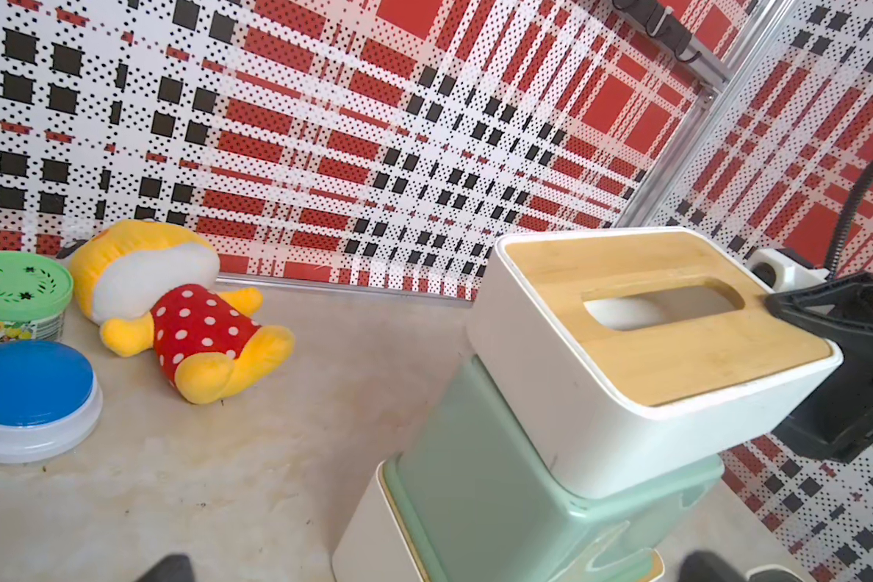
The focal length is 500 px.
From the middle of the image, which direction, left or right, should a sideways sweep go so that it meets the yellow plush toy on its way to the border?
left
If this photo were printed and then turned round through a full circle, which side would the blue disc be on, left or right?
left
Because of the yellow plush toy, which side of the frame is the safe lane, right or left?
right
To keep the blue disc in view, which half of the photo should you cover, the left or right?
right
